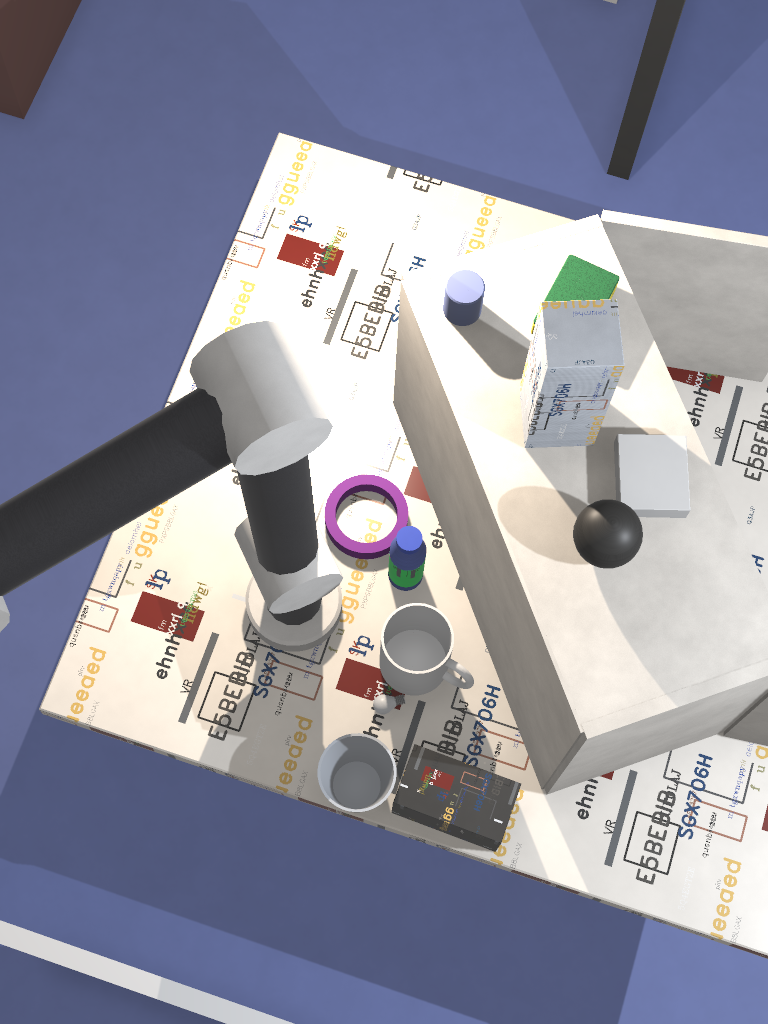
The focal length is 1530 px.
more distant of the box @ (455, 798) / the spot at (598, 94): The spot at (598, 94).
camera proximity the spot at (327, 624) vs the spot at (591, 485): The spot at (591, 485).
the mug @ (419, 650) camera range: 1.8 meters.
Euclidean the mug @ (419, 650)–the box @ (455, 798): 0.2 meters.
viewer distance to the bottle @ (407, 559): 1.8 meters.
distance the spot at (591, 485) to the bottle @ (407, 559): 0.3 meters.
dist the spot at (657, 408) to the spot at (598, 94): 1.5 meters.
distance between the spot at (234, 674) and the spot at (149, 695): 0.1 meters.
